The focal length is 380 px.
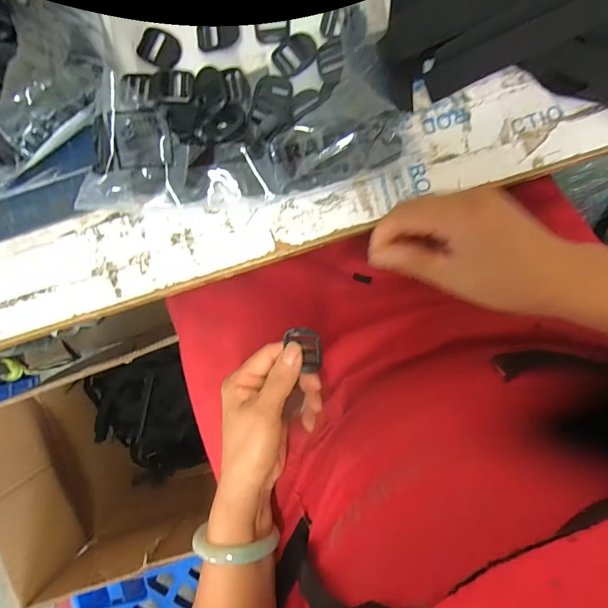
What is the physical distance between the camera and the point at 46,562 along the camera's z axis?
2.238ft

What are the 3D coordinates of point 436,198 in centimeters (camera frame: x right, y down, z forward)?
(8.4, -6.7, 24.1)

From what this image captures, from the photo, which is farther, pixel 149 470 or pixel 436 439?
pixel 149 470

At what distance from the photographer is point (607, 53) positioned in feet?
1.01

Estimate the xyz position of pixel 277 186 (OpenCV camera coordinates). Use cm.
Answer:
(-2.2, -10.0, 32.4)

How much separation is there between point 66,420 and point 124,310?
705 mm

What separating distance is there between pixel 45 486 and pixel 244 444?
0.63 metres

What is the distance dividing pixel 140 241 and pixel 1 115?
141 mm

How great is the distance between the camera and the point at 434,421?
0.27 metres

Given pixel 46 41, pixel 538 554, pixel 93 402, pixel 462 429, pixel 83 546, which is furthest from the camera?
pixel 93 402

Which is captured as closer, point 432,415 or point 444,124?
point 432,415

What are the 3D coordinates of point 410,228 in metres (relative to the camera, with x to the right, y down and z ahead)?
(0.071, -0.051, 0.257)

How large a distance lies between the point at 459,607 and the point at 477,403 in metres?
0.14

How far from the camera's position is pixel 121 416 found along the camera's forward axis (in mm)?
992

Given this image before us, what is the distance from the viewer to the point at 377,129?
296 millimetres

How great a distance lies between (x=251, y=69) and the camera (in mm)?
347

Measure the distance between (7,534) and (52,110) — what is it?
68.2 centimetres

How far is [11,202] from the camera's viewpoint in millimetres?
360

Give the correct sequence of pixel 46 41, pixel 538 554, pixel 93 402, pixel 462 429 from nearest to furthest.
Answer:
1. pixel 538 554
2. pixel 462 429
3. pixel 46 41
4. pixel 93 402

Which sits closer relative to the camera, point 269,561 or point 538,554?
point 538,554

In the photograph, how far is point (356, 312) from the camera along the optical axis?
448 millimetres

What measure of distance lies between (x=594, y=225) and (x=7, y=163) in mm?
1044

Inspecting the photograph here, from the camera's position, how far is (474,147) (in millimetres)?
326
